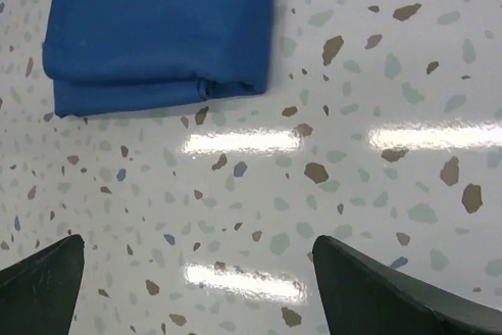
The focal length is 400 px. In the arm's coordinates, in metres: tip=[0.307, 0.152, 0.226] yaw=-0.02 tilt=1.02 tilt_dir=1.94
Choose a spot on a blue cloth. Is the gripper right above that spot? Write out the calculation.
Blue cloth: at (158, 26)
Where the gripper would land: (336, 225)
Gap right in the image ≈ -0.140 m
Gap up in the image ≈ 0.178 m
Image right, in the arm's axes = (cos(yaw), sin(yaw)) = (cos(-0.02), sin(-0.02)) = (1.000, -0.020)
Image up, in the arm's axes = (-sin(yaw), cos(yaw)) = (0.020, 1.000)
Move = gap right × image right + gap up × image up = -0.140 × (1.000, -0.020) + 0.178 × (0.020, 1.000) = (-0.136, 0.181) m
New position = tip + move = (0.307, 0.152) + (-0.136, 0.181) = (0.171, 0.333) m
Distance to move = √((-0.136)² + 0.181²) = 0.226 m
Lined up (within 0.02 m)? 0.226 ≥ 0.02, so no
